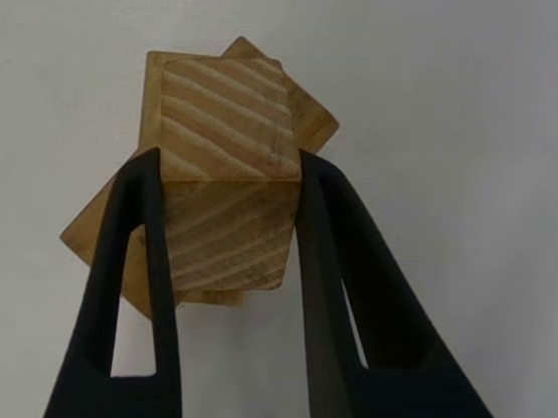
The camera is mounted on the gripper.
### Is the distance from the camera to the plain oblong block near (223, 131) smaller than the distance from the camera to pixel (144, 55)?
yes

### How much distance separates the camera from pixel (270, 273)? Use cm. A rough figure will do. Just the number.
13

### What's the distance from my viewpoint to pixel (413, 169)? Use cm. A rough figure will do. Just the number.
19

